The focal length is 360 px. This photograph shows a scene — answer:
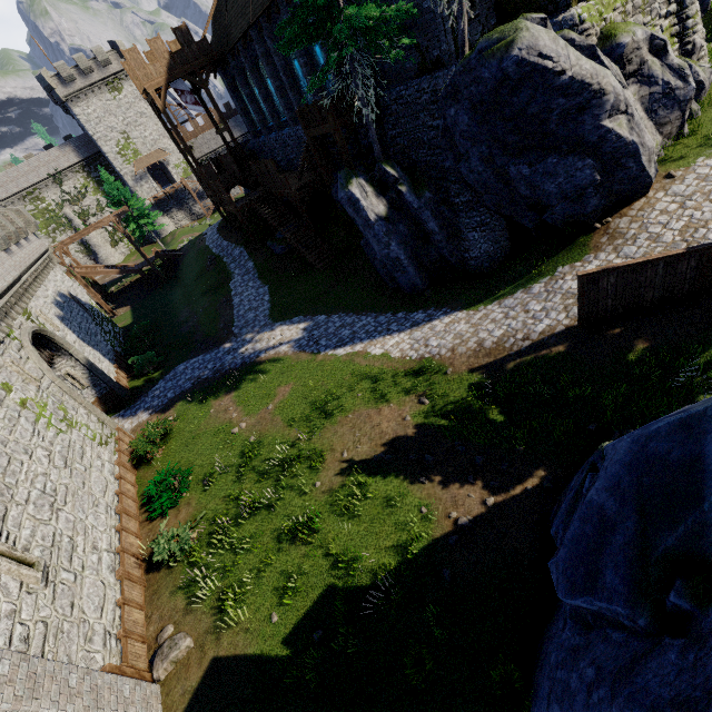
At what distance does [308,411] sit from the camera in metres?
15.2

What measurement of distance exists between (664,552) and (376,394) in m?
10.2

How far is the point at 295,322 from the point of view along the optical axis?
2148 cm

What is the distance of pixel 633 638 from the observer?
4.62 m

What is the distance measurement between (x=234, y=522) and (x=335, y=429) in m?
4.72

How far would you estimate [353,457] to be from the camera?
12.4m

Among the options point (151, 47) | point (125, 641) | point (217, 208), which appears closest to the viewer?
point (125, 641)

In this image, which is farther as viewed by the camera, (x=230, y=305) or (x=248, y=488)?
(x=230, y=305)

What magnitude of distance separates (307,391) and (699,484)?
13500 mm

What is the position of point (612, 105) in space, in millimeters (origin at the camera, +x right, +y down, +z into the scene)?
(7777, -7608, 10797)

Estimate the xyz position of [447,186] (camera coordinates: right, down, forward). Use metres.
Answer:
(4.36, -8.06, 16.92)

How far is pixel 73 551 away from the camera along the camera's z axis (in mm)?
10648

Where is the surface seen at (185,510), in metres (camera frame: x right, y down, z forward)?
(-6.63, 5.98, 13.81)

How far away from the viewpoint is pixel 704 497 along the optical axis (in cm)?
418

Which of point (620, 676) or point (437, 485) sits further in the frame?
point (437, 485)

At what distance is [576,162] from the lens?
1185cm

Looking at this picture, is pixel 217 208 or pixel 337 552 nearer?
pixel 337 552

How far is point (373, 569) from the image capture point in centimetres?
940

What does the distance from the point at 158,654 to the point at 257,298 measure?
19696 mm

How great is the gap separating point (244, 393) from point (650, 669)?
16757 millimetres

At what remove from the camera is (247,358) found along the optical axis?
20.5 meters

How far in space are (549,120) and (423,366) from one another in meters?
9.11

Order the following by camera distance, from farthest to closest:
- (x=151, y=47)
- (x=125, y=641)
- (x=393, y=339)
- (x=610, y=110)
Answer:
1. (x=151, y=47)
2. (x=393, y=339)
3. (x=610, y=110)
4. (x=125, y=641)
